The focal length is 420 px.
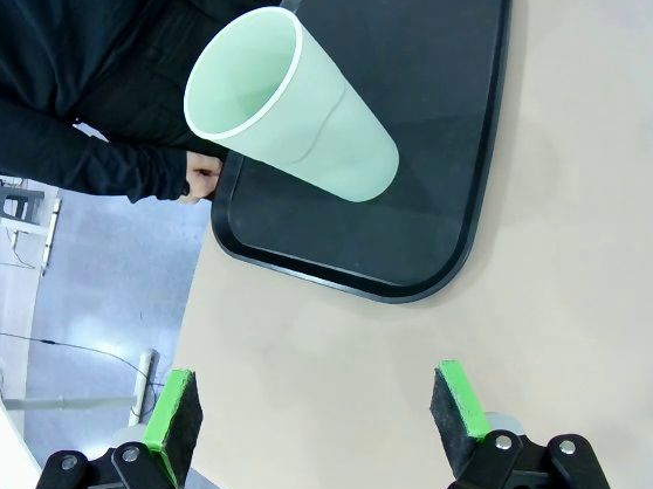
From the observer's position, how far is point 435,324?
0.29 m

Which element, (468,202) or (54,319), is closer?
(468,202)

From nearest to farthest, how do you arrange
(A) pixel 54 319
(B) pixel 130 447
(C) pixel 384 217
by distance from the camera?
(B) pixel 130 447 < (C) pixel 384 217 < (A) pixel 54 319

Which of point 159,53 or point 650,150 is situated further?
point 159,53

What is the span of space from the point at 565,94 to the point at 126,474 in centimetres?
34.5

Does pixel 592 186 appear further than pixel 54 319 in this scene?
No

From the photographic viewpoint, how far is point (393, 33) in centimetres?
36.3

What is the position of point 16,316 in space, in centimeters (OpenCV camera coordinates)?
(-245.2, 55.1, 269.2)

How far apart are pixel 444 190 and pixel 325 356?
0.528 ft

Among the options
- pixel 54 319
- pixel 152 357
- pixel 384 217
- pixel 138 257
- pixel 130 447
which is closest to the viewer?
pixel 130 447

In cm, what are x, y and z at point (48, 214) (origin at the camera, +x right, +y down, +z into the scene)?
(-201.2, -23.3, 261.0)

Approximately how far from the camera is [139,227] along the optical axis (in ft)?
6.34

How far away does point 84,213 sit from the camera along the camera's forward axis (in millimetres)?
2295

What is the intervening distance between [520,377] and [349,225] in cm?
17.8

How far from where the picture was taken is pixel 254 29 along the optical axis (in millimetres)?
239

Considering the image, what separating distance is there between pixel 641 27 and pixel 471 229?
9.22 inches

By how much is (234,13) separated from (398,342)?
1.514ft

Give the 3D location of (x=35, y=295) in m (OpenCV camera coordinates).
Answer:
(-2.096, 0.351, 2.538)

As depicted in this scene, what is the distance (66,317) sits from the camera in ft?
7.26

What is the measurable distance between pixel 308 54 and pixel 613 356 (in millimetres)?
261

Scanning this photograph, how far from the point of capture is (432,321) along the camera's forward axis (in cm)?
29.6

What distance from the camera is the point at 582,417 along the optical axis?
226 mm

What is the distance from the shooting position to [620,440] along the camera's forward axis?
20.8 cm
